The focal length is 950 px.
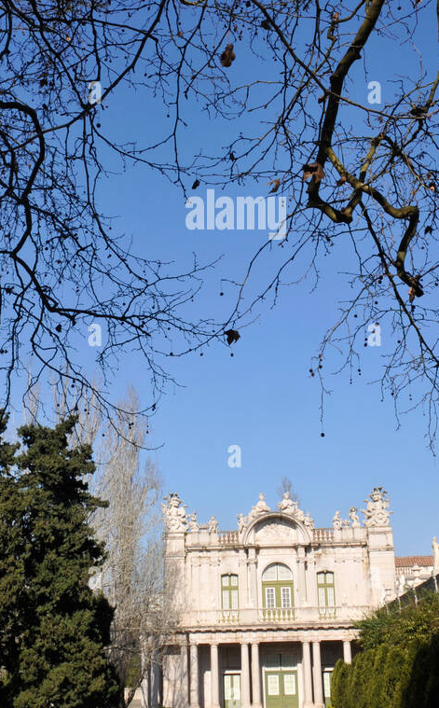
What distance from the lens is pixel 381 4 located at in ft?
11.0

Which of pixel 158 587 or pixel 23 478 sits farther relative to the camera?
pixel 158 587

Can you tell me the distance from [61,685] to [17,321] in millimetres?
20926

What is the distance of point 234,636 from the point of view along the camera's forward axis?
4979 cm

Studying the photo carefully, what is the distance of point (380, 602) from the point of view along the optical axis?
50376 millimetres

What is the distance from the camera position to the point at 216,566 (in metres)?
51.5

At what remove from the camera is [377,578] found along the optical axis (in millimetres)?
51123

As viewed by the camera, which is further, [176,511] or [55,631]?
[176,511]

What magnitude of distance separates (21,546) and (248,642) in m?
28.0

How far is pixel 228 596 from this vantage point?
51.3 metres

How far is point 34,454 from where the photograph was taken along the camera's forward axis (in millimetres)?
25375

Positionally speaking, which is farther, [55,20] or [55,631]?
[55,631]

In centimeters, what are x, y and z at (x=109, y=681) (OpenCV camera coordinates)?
(-280, 829, 2523)

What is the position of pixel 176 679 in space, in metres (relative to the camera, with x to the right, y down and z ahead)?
(-2.13, 16.21, 49.50)

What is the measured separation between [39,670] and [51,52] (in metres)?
21.1

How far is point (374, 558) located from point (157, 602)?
1511 cm

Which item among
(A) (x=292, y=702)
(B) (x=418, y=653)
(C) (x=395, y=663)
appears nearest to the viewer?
(B) (x=418, y=653)

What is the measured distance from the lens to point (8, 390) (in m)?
4.16

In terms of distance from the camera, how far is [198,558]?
51.6 meters

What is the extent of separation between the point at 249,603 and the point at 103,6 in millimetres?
48850

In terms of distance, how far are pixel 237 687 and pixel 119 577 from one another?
1883 centimetres

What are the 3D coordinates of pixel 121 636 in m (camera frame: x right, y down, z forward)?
(-3.30, 9.46, 33.19)

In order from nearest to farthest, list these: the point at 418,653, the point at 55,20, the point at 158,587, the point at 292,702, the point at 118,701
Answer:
the point at 55,20, the point at 418,653, the point at 118,701, the point at 158,587, the point at 292,702
